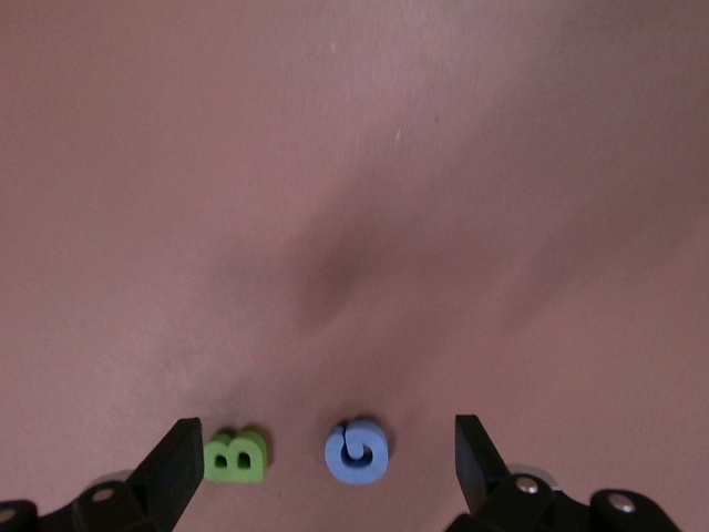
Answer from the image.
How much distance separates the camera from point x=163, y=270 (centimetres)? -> Seen from the camera, point x=163, y=270 lies at a depth of 20.1 centimeters.
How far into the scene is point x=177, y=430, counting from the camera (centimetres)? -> Measured from the camera, point x=177, y=430 is 13.6 centimeters away.
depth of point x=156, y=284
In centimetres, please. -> Point x=156, y=284 lies at roughly 20.3 centimeters from the camera.
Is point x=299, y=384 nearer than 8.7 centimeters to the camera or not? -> No
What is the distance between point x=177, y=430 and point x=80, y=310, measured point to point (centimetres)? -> Taking depth into account, point x=177, y=430 and point x=80, y=310 are 11.0 centimeters apart.
